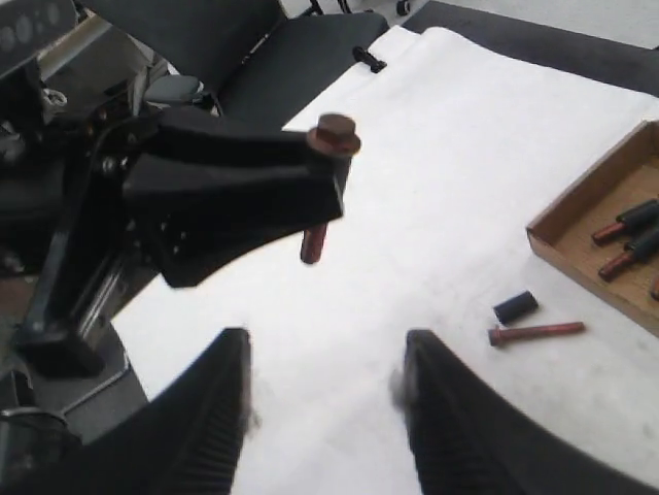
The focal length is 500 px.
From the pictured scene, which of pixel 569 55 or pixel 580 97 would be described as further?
pixel 569 55

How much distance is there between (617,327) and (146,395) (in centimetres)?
48.0

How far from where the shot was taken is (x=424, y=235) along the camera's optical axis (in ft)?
1.736

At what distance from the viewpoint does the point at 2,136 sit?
0.680 ft

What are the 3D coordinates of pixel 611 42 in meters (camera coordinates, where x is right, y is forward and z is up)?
(0.311, 0.564, 0.202)

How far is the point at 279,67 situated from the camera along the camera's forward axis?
1445 millimetres

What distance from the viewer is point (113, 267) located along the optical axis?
0.180 meters

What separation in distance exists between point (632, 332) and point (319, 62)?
44.21 inches

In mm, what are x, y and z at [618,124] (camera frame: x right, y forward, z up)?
(284, 502, 99)

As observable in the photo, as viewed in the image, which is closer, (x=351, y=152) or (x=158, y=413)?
(x=158, y=413)

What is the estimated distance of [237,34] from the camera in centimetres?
153.1

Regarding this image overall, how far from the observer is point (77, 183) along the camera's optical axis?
184 millimetres

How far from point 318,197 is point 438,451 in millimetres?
113

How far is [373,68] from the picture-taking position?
72.8 centimetres

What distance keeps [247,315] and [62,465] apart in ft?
1.698

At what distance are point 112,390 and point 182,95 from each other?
718mm

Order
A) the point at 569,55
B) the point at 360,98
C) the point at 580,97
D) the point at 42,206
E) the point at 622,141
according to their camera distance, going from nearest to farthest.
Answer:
the point at 42,206 → the point at 622,141 → the point at 580,97 → the point at 569,55 → the point at 360,98

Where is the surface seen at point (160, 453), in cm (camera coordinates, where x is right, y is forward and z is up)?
(-2.3, 6.8, -3.1)

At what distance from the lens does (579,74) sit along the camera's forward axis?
0.559 m

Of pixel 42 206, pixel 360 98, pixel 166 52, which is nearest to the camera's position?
pixel 42 206

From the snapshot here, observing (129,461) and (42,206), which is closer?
(129,461)

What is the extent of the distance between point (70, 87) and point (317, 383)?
1957 mm

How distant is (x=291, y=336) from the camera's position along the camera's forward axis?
0.530 metres
